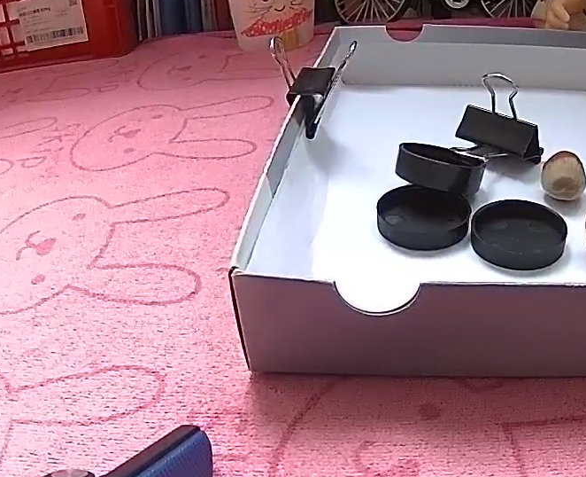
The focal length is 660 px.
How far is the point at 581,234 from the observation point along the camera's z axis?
0.221 metres

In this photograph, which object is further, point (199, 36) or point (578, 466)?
point (199, 36)

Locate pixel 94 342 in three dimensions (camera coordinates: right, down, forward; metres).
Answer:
(-0.065, 0.032, 0.205)

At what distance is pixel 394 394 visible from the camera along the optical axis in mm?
172

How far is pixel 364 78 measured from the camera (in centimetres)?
35.8

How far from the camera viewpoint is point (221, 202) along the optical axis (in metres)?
0.270

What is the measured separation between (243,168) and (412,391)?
0.151 meters

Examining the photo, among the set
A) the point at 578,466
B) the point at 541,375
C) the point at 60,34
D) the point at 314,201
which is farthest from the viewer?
the point at 60,34

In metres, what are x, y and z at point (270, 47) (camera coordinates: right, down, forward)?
(-0.018, -0.129, 0.439)

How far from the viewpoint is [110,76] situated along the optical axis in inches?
17.31

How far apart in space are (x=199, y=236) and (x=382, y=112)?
0.125 metres

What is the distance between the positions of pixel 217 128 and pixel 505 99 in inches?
5.92

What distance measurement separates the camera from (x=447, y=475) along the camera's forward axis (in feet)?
0.485

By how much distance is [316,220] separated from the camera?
0.784 ft

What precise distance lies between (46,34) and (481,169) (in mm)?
395

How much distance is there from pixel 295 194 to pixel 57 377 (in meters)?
0.102

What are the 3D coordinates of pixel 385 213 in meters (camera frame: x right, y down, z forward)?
(0.033, -0.009, 0.234)

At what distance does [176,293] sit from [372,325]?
8.3 centimetres

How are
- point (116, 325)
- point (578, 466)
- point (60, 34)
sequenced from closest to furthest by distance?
point (578, 466)
point (116, 325)
point (60, 34)

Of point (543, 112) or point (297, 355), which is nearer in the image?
point (297, 355)

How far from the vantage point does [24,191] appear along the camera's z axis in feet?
0.998

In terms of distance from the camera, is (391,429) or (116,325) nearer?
(391,429)

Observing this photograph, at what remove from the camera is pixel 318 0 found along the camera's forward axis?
48.9cm
